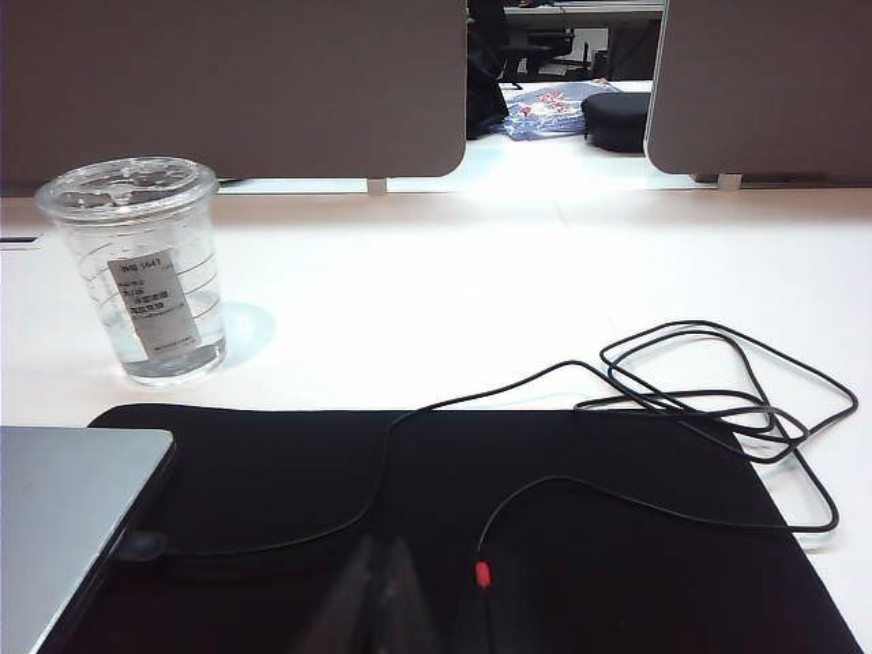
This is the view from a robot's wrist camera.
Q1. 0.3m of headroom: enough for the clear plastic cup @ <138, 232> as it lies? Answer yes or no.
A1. Yes.

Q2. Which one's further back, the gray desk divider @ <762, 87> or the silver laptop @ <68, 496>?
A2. The gray desk divider.

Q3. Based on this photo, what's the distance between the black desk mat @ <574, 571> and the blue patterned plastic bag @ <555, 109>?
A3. 0.871m.

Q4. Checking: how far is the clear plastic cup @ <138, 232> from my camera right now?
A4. 0.333m.

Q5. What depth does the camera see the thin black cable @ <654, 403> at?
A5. 0.358m.

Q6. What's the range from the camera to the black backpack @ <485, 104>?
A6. 0.957m.

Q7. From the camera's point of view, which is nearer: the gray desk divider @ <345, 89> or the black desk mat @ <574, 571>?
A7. The black desk mat.

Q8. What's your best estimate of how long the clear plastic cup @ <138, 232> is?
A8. 0.138m.

